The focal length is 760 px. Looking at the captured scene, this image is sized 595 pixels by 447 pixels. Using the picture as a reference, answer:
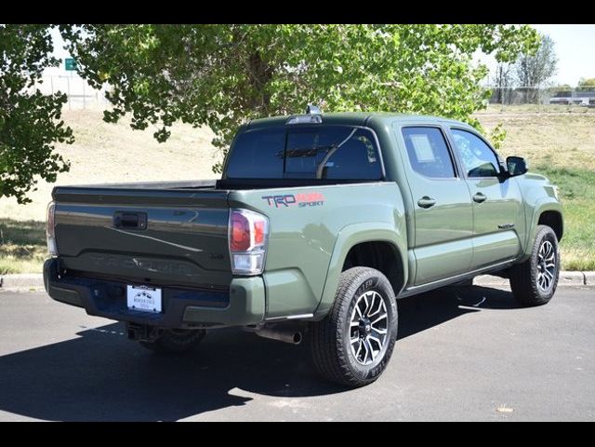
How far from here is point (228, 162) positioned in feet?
21.9

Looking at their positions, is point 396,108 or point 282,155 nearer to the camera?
point 282,155

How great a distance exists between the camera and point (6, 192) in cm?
1205

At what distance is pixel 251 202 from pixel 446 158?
2.59 m

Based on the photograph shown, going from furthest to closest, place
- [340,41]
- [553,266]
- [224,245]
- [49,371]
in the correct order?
[340,41]
[553,266]
[49,371]
[224,245]

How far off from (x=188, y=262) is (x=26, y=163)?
852 centimetres

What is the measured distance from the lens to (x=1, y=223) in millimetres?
15703

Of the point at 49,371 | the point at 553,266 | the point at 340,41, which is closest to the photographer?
the point at 49,371

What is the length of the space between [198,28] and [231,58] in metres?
0.87

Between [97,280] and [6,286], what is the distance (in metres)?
4.17

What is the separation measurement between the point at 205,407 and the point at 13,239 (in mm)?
9213

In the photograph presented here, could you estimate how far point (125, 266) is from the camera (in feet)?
16.4

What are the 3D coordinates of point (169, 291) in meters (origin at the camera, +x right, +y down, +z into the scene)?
(-0.82, 0.43, 4.82)

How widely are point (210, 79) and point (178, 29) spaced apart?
852 millimetres

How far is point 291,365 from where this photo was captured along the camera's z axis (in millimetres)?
5898

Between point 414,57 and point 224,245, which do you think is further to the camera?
point 414,57

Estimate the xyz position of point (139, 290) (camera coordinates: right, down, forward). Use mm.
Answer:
(-1032, 435, 4945)

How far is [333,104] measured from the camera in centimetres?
995

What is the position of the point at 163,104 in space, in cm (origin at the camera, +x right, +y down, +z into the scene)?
(-210, -186, 1183)

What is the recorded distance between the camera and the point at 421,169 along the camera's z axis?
6.10 metres

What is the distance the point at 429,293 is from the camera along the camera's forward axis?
8500 millimetres

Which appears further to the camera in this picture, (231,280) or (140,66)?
(140,66)

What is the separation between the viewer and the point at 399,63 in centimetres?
1053
